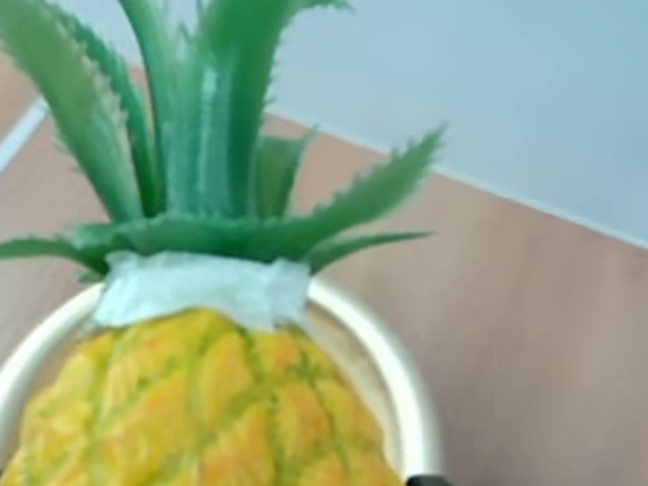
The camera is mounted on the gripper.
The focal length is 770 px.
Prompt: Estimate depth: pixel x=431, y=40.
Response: About 13.6 in.

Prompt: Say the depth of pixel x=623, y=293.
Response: About 14.5 in.

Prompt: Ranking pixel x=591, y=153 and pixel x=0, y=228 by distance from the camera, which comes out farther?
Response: Pixel x=0, y=228.

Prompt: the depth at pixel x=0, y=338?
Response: About 14.7 in.

